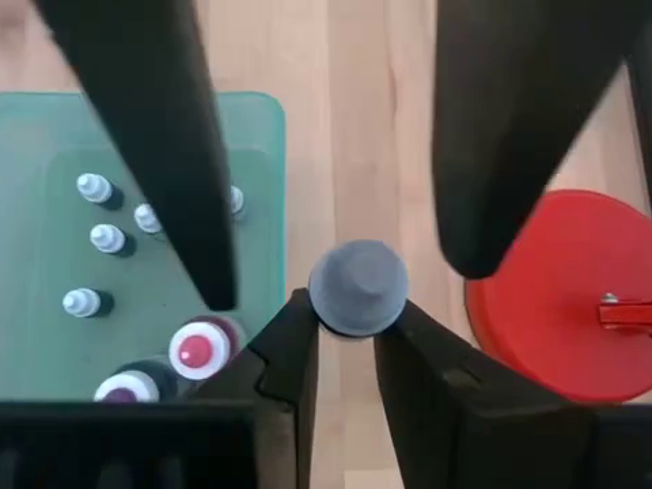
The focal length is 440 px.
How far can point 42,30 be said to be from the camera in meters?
0.33

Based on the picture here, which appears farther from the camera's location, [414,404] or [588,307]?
[588,307]

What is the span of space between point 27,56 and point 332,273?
0.37 meters

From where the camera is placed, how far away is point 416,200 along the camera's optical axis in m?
0.33

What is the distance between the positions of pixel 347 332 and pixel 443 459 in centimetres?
2.5

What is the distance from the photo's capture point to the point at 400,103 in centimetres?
34.7

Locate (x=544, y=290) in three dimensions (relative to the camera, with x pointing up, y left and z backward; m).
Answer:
(-0.030, -0.144, -0.303)

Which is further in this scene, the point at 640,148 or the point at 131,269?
the point at 640,148

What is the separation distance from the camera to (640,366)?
0.30 m

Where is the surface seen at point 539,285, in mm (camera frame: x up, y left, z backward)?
(-28, -142, -304)

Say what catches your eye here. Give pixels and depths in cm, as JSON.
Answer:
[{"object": "small grey-capped food coloring bottle", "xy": [360, 288], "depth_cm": 7.5}]

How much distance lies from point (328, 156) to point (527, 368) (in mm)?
199

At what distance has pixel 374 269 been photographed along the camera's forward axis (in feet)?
0.25

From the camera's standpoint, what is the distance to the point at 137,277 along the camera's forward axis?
304mm

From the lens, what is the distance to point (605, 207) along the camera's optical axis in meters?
0.32

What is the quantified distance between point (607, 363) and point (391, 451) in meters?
0.15

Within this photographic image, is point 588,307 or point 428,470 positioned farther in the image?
point 588,307

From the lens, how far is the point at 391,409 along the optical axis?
90 millimetres
